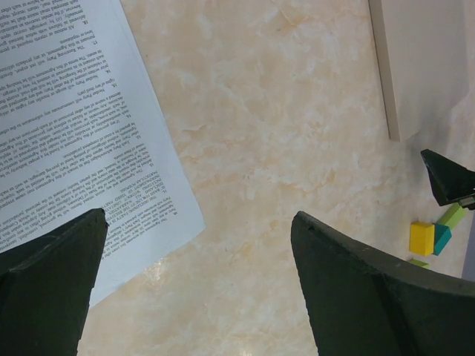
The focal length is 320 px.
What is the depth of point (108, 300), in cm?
31.4
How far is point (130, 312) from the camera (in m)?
0.326
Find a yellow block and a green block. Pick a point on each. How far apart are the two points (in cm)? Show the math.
Yellow block: at (422, 230), depth: about 53.0 cm
Green block: at (450, 219), depth: about 57.3 cm
Gap across the image: about 8.3 cm
Depth gap = 57.3 - 53.0 = 4.3 cm
Distance = sqrt(gap across the image^2 + depth gap^2) = sqrt(8.3^2 + 4.3^2) = 9.3 cm
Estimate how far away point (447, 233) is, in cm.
55.1
